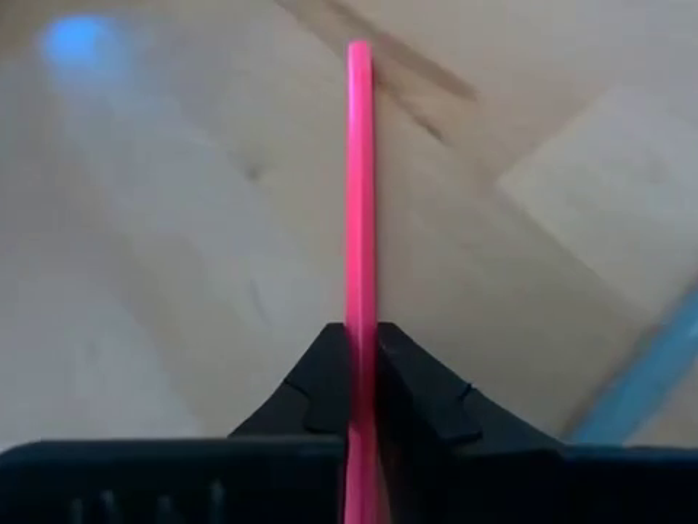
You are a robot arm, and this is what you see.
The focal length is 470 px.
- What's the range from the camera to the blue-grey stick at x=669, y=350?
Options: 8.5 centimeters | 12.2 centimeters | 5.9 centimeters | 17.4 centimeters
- 8.5 centimeters
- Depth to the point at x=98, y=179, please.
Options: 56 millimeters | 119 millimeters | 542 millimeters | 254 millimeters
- 119 millimeters
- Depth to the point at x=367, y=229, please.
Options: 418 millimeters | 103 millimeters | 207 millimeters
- 103 millimeters
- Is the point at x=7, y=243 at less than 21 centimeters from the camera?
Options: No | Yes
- Yes
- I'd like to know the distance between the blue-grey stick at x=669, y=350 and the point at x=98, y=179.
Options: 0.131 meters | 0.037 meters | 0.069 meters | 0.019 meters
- 0.131 meters
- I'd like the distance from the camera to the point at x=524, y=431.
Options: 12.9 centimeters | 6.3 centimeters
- 6.3 centimeters
